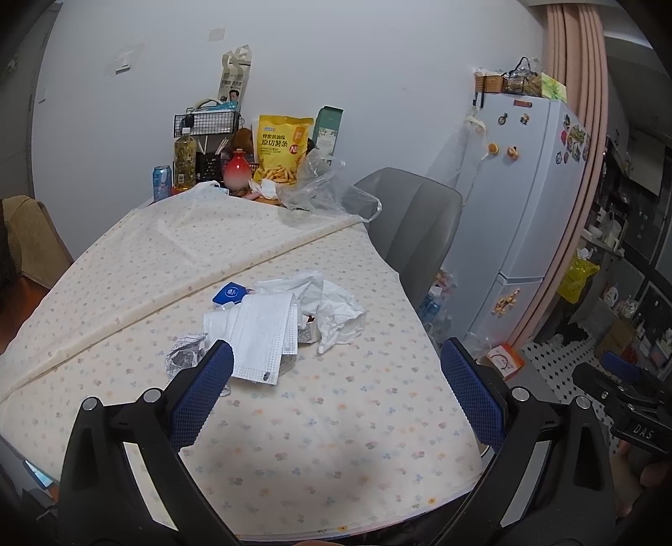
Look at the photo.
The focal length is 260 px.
Q: Taking 200 cm as the threshold, is the spot at pixel [250, 166] beyond it from the camera?
(A) No (B) Yes
A: A
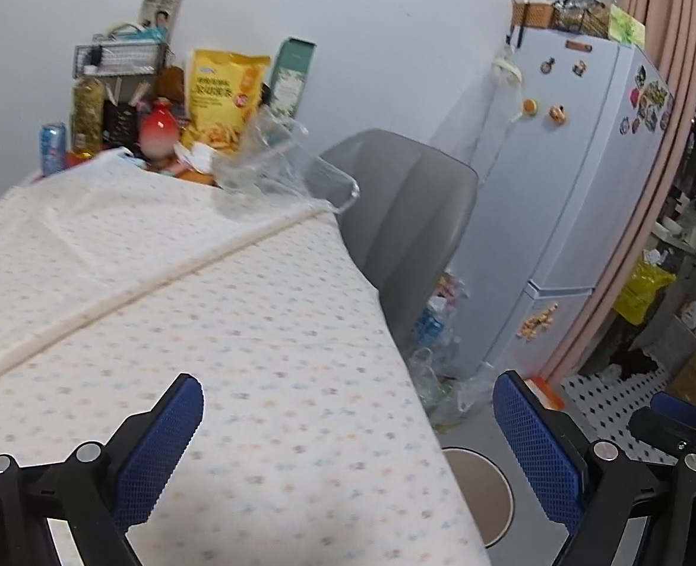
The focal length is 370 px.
Q: Taking 60 cm as the threshold, is the spot at pixel [524, 140] beyond it from the camera?
(A) Yes (B) No
A: A
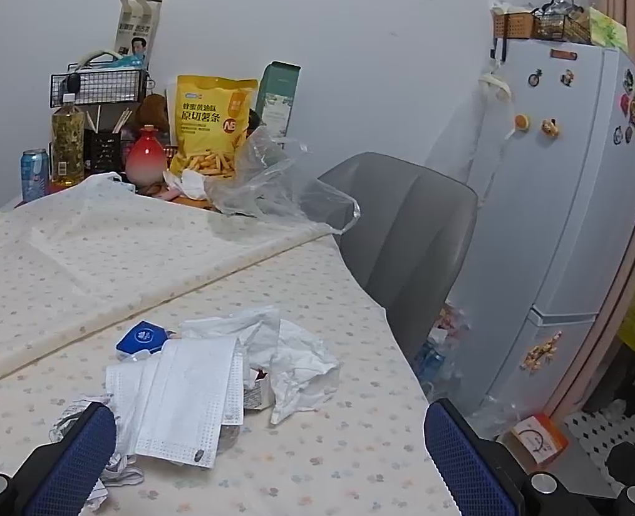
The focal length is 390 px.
Q: Taking 10 cm as the threshold, is the spot at pixel [392, 498] beyond it from the camera?
(A) No (B) Yes
A: B
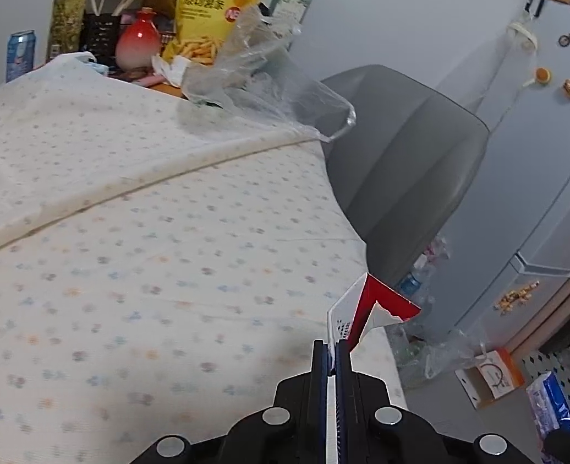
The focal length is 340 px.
Q: Taking 50 cm as the threshold, is the spot at pixel [295, 283] beyond it from the camera?
(A) Yes (B) No
A: B
